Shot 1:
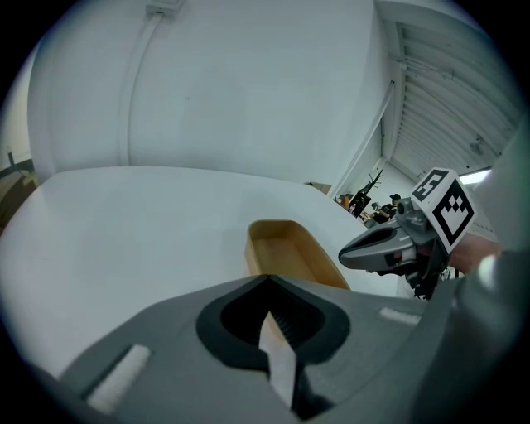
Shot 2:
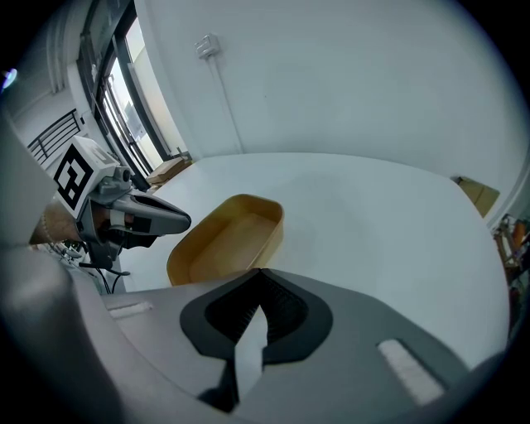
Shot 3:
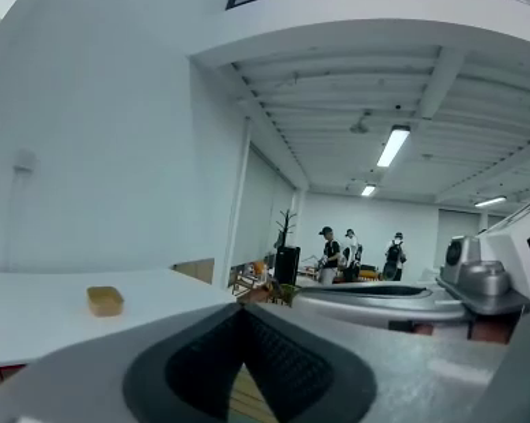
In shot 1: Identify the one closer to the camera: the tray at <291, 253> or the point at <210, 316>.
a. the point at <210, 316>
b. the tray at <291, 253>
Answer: a
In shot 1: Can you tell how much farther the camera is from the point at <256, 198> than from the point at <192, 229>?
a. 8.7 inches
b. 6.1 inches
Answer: b
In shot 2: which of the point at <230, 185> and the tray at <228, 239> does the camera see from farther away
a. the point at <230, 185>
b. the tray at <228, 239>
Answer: a
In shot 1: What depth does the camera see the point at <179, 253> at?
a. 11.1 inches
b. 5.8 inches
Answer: b
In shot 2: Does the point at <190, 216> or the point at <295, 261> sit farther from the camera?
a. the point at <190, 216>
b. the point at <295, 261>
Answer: a
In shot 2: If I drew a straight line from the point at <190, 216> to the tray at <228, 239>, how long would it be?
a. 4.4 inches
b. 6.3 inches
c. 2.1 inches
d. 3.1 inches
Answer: b
